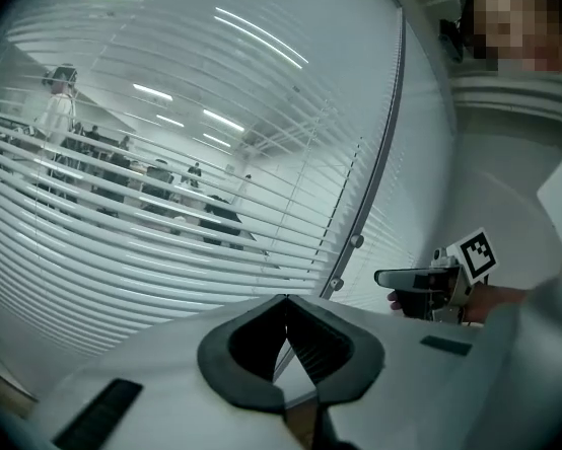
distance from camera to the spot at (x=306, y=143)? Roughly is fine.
It's roughly 0.24 meters from the lens.
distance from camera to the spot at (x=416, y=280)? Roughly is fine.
It's roughly 0.17 meters from the lens.
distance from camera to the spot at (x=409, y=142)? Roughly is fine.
It's roughly 0.41 meters from the lens.
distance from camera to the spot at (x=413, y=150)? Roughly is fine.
It's roughly 0.43 meters from the lens.
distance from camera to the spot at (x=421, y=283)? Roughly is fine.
It's roughly 0.16 meters from the lens.
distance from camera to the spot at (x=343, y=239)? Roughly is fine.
It's roughly 0.33 meters from the lens.
